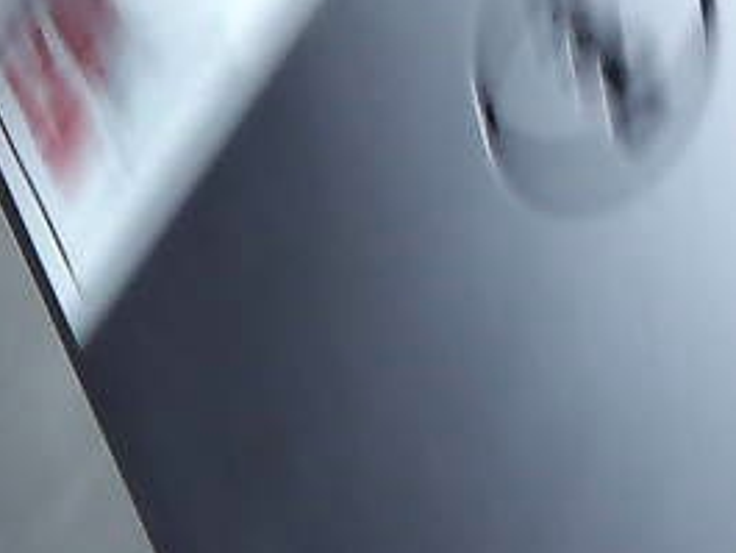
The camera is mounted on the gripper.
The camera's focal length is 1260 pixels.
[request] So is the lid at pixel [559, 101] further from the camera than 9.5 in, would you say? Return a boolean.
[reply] false
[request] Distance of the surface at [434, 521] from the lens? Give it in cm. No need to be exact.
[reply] 19 cm or so.
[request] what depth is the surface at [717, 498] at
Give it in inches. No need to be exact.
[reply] The surface at [717, 498] sits about 6 in away.
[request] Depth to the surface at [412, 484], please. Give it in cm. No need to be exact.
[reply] 20 cm from the camera.
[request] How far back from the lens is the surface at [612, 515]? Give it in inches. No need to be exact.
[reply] The camera is 7 in from the surface at [612, 515].
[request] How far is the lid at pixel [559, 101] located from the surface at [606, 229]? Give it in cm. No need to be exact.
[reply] Approximately 2 cm.
